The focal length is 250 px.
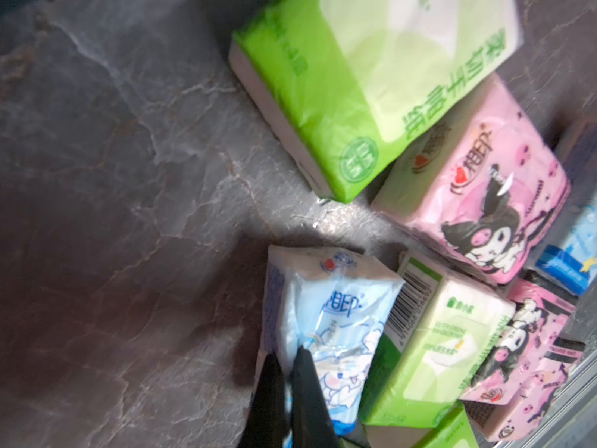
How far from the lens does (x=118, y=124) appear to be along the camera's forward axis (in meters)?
0.072

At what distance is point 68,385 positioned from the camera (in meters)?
0.089

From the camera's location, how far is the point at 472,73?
0.077m

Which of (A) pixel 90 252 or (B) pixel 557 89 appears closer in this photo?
(A) pixel 90 252

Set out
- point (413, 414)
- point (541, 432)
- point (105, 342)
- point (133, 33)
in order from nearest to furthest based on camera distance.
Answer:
point (133, 33) → point (105, 342) → point (413, 414) → point (541, 432)

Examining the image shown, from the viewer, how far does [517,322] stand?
0.129 m

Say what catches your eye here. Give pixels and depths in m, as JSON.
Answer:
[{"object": "light blue packet", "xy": [327, 310], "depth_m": 0.088}]

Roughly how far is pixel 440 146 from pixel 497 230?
0.139ft

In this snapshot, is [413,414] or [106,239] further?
[413,414]

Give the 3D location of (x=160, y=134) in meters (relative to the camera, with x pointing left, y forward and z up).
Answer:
(0.043, 0.077, 0.026)

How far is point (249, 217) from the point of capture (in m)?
0.095

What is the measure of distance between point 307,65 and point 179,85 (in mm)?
41

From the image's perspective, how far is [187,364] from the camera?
104 mm

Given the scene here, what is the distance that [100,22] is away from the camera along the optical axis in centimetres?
6.4

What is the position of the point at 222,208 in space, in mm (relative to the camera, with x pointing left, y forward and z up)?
(28, 90, 5)

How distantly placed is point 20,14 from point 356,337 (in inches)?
5.18

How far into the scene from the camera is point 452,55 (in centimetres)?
7.2

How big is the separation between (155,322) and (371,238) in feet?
0.315
